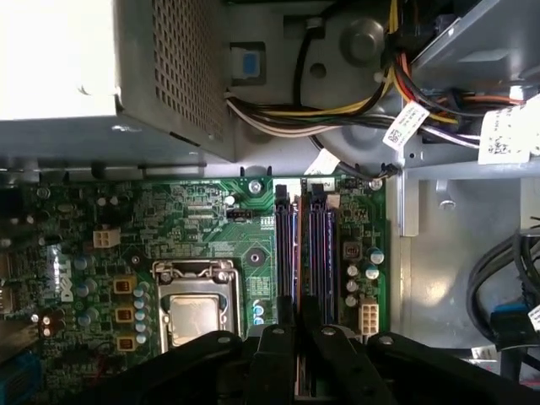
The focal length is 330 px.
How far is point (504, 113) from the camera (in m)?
0.101
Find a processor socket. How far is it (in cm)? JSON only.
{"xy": [197, 290], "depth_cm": 20.4}
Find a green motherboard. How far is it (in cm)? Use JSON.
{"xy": [98, 255], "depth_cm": 20.9}
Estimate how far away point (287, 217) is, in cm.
19.8
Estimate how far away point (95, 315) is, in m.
0.210
